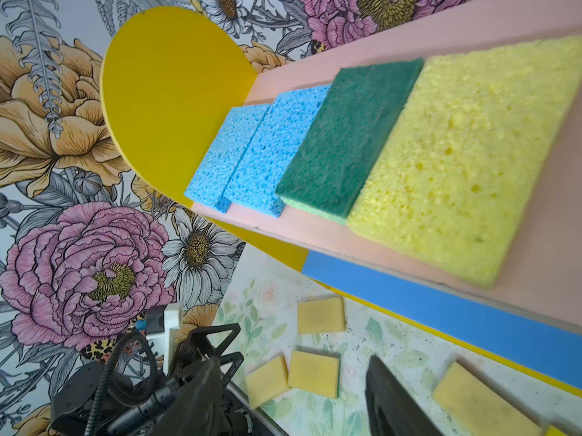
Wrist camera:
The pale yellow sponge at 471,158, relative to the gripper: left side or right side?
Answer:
right
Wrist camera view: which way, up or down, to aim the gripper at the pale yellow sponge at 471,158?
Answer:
up
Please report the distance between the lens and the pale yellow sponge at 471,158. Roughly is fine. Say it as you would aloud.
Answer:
twelve centimetres
